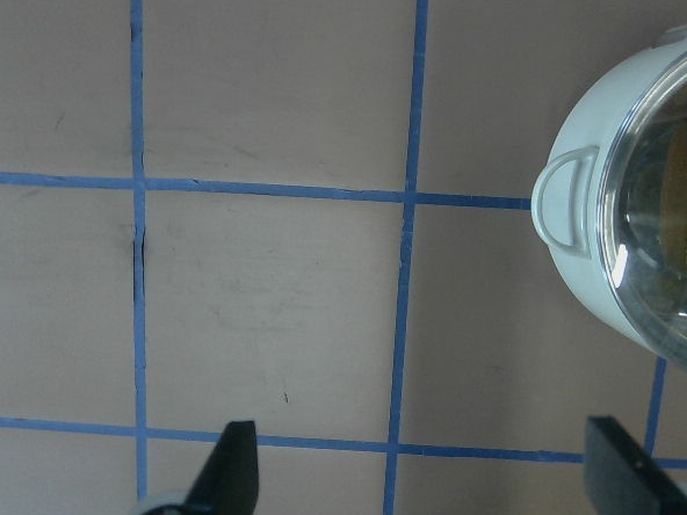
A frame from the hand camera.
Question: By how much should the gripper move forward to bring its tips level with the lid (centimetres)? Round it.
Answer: The lid is 28 centimetres ahead.

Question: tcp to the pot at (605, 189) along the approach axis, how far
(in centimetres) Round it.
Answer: About 18 centimetres along the axis.

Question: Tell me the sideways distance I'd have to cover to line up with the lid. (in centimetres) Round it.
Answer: Around 22 centimetres right.

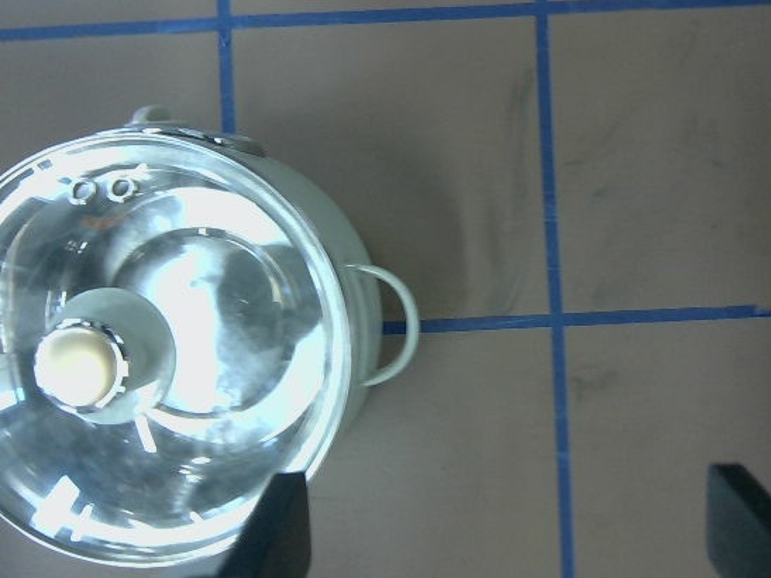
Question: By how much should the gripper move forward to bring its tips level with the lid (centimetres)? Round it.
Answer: The lid is 17 centimetres ahead.

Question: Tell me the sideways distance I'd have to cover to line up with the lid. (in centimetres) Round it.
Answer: Around 18 centimetres left.

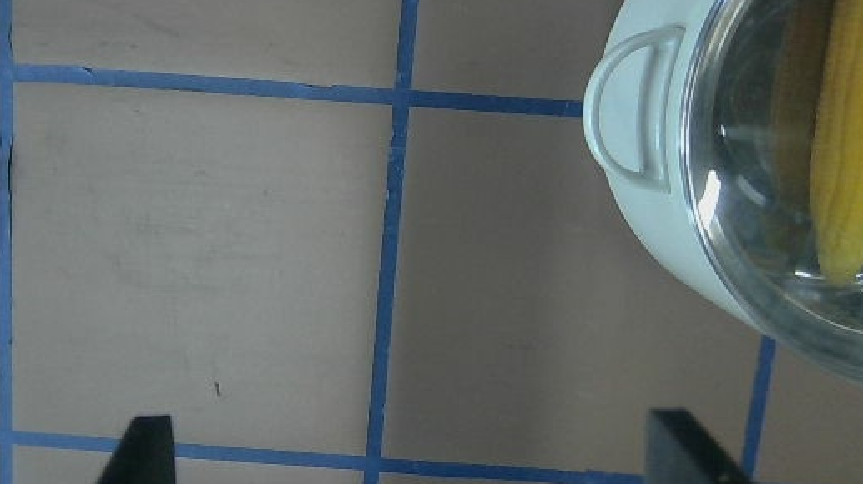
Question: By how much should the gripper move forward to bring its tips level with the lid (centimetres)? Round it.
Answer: The lid is 27 centimetres ahead.

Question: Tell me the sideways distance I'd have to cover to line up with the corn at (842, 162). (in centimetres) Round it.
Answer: Around 23 centimetres right.

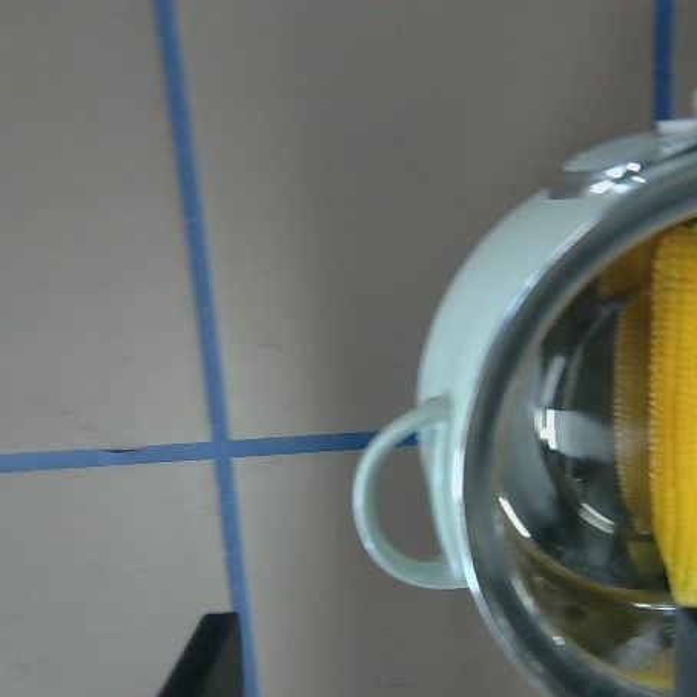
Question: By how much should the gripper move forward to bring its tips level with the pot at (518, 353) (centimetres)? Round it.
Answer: The pot is 9 centimetres ahead.

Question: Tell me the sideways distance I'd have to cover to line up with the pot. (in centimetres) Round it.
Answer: Around 3 centimetres right.

